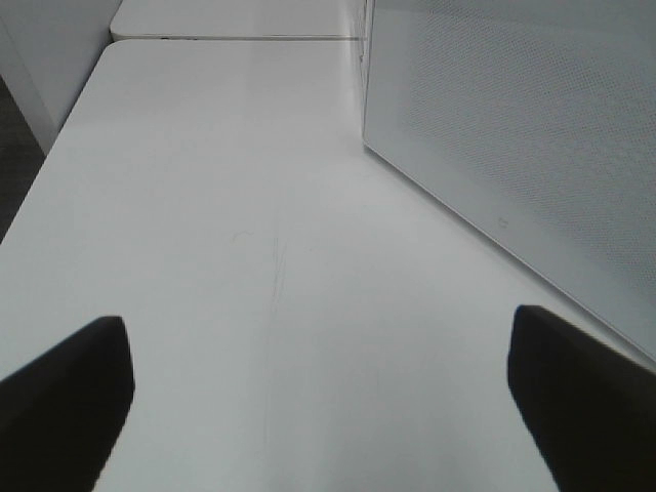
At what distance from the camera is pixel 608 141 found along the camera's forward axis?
1.027 feet

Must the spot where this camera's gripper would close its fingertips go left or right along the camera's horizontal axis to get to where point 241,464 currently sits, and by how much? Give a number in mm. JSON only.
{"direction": "left", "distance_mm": 55}

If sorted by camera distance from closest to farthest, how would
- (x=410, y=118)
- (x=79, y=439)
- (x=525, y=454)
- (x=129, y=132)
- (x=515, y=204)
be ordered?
(x=79, y=439), (x=525, y=454), (x=515, y=204), (x=410, y=118), (x=129, y=132)

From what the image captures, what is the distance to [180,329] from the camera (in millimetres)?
397

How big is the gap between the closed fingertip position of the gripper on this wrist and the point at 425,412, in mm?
261

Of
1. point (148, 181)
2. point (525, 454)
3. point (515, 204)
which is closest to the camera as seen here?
point (525, 454)

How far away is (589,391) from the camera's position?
0.091 metres

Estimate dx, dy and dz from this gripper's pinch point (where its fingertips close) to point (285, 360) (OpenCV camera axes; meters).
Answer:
(-0.030, 0.070, 0.258)

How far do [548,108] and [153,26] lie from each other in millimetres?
584

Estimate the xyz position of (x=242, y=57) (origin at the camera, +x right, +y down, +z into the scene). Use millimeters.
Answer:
(-109, -217, 664)

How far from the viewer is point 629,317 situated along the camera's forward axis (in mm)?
369

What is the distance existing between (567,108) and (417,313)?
18.5 cm

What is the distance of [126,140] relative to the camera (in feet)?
1.815

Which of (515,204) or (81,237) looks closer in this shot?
(515,204)

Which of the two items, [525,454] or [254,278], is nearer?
[525,454]

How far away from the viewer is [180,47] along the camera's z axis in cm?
68.3

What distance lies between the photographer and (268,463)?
1.081 ft

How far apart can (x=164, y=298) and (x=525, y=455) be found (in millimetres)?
290

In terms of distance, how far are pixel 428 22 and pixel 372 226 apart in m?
0.180

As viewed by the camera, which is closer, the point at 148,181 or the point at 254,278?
the point at 254,278

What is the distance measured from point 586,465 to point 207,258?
38.3cm

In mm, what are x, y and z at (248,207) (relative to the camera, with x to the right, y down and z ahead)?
(-74, -16, 485)

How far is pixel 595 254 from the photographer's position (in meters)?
0.365

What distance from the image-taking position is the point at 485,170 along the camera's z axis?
41.1cm

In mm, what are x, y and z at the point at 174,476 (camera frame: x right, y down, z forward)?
(-96, 161, 325)

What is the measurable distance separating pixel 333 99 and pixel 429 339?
32.5 centimetres

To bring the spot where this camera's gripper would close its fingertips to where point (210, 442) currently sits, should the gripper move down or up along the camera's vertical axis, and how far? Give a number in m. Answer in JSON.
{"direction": "down", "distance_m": 0.114}
